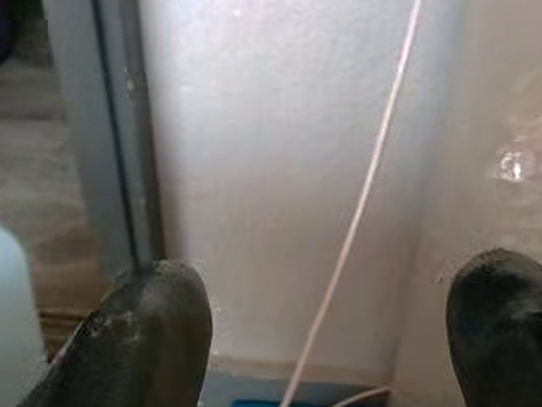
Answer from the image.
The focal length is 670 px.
Seen from the camera, the spot at pixel column 534, row 282 lies at a depth of 3.4 inches.
The camera depth at the spot at pixel column 247, row 287 is 37.0 inches.
Looking at the spot at pixel column 145, row 304 and the spot at pixel column 282, row 323, the camera sits closer to the spot at pixel column 145, row 304.
Looking through the camera, the spot at pixel column 280, row 4 is about 28.0 inches away.
